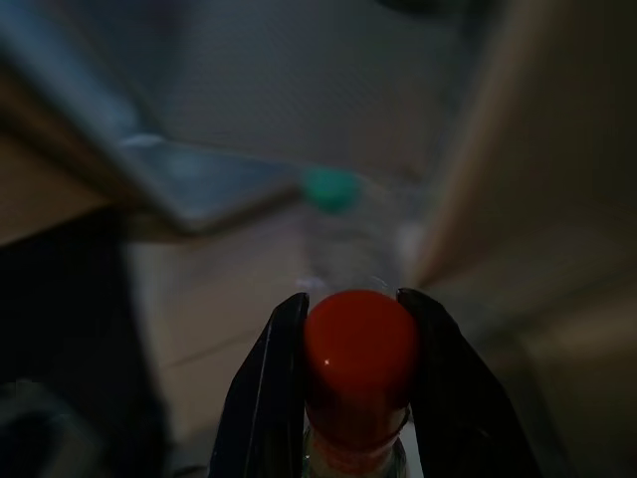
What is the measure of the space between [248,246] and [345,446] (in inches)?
30.55

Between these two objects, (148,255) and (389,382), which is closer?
(389,382)

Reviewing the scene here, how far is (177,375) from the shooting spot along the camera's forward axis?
2.502 ft

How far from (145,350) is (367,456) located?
79.7cm

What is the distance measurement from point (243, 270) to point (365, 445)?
76.0cm

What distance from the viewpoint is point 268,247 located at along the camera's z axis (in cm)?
84.5

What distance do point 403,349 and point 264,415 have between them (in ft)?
0.095

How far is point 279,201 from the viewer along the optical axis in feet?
2.905

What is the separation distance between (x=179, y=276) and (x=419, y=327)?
2.697 ft

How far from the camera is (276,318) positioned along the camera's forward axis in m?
0.088

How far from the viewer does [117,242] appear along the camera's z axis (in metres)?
0.897

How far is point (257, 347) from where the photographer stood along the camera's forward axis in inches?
3.20

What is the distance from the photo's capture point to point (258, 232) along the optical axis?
2.823 feet

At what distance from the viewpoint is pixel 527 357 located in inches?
32.28

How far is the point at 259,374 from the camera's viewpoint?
2.93 inches

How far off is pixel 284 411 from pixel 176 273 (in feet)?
2.727

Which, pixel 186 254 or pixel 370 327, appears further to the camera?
pixel 186 254

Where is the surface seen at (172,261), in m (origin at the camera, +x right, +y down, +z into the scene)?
(-0.310, 0.058, 0.857)

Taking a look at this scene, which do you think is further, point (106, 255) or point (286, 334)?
point (106, 255)

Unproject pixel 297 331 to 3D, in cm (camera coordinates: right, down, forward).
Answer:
(-0.5, 2.0, 8.4)

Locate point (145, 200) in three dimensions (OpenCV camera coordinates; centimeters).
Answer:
(-34.7, -6.7, 80.9)
